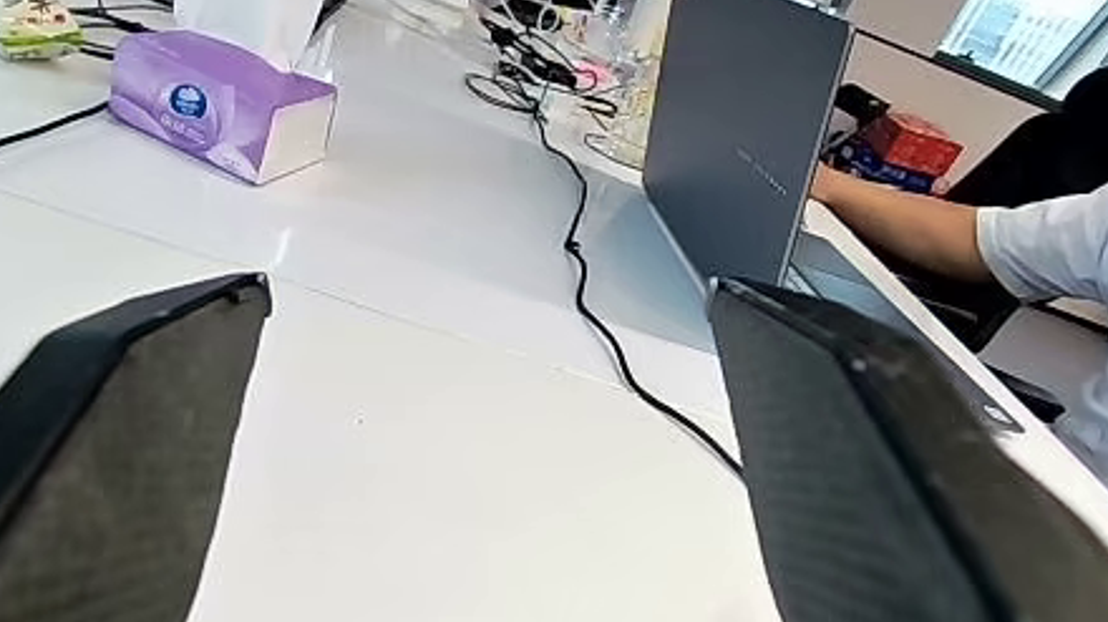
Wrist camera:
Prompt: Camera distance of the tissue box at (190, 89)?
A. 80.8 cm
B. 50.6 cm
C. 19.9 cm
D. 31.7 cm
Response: B

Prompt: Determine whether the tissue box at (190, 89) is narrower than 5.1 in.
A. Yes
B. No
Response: A

